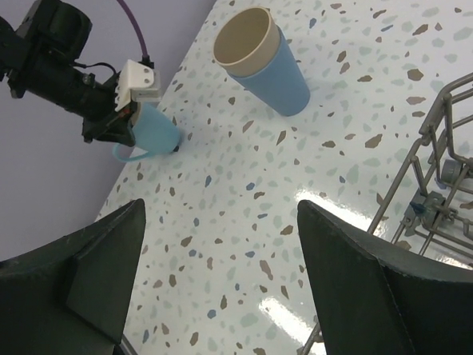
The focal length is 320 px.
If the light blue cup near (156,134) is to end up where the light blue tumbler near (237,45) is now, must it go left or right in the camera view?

right

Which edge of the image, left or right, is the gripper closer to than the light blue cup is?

right

